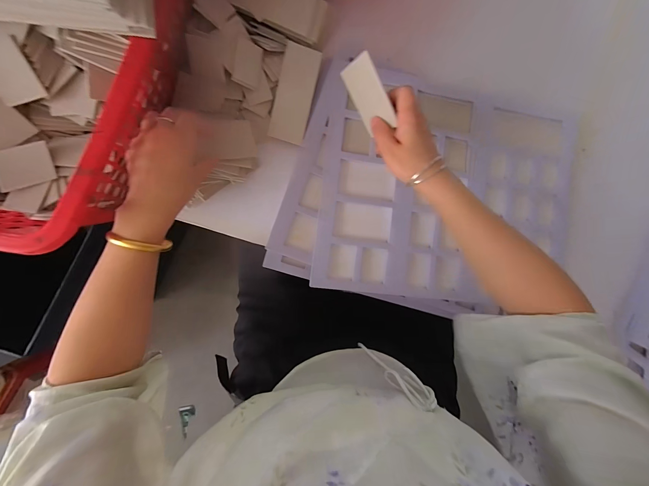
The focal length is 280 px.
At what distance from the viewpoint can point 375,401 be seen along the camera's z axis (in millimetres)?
286

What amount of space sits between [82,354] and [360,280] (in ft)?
1.10

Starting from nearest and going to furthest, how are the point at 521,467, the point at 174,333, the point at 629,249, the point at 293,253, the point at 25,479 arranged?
the point at 25,479
the point at 521,467
the point at 293,253
the point at 629,249
the point at 174,333

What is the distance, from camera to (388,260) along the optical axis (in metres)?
0.44

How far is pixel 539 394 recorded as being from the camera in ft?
0.80

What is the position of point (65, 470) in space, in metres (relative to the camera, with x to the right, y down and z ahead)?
(-0.194, 0.170, 0.209)

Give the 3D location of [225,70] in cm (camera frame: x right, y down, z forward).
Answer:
(-13.6, -23.8, 38.5)

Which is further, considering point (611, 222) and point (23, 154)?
point (611, 222)

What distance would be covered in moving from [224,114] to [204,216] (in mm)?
155

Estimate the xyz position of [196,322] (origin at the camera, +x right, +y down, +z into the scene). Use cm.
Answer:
(-55.6, 34.8, 121.9)

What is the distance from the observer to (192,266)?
3.953ft

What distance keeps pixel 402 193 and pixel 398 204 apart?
1.8 centimetres

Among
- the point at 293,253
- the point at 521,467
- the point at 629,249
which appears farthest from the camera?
the point at 629,249

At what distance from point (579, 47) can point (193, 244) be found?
50.09 inches

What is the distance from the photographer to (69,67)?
11.59 inches

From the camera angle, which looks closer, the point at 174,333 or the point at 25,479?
the point at 25,479

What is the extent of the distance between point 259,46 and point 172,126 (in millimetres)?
194

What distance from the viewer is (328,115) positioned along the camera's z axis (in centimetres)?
43.1

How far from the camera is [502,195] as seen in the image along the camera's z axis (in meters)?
0.48

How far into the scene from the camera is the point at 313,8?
404 mm

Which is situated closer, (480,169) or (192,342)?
(480,169)

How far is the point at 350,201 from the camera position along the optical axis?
430 millimetres

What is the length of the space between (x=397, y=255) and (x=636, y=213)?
492 millimetres
